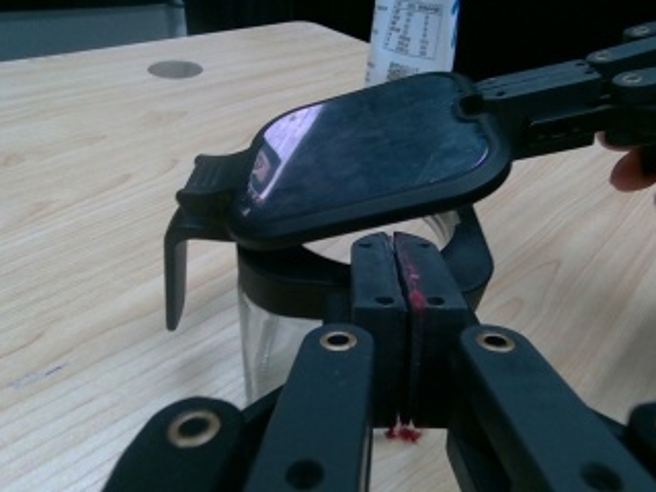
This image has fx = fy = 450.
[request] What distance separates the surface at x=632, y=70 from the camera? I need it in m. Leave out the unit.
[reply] 0.127
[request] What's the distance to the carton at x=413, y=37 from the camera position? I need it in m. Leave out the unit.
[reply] 0.243
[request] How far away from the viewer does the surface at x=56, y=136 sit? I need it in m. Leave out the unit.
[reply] 0.319
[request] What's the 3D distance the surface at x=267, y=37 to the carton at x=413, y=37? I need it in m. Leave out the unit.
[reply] 0.347
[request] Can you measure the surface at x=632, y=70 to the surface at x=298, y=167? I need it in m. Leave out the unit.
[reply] 0.103
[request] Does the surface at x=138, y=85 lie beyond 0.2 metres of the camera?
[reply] yes
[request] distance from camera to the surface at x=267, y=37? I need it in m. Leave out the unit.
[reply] 0.539
